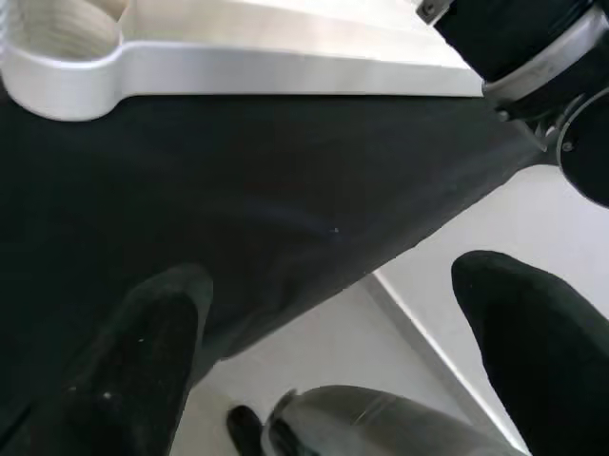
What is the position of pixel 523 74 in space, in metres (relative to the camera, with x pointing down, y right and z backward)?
(-0.072, 0.100, -0.178)

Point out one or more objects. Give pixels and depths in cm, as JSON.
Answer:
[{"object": "socket", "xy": [57, 59], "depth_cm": 17.9}]

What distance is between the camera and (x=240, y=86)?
0.261 m

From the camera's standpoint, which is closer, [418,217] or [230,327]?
[230,327]

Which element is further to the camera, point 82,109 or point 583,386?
point 82,109

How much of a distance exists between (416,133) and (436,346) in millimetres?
836

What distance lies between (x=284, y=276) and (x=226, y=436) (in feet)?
2.395

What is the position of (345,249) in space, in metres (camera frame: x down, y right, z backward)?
(0.013, 0.023, -0.240)

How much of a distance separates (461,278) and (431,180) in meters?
0.244

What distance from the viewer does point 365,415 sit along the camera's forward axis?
13.27 inches

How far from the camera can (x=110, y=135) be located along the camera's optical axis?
208 mm

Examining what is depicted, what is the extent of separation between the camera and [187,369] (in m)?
0.081

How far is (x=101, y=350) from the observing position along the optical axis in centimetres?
6.2

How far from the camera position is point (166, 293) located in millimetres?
77

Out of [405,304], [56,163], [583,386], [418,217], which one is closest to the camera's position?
[583,386]

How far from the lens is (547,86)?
179mm

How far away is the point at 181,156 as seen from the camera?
0.724 ft

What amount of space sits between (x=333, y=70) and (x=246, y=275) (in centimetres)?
18.1
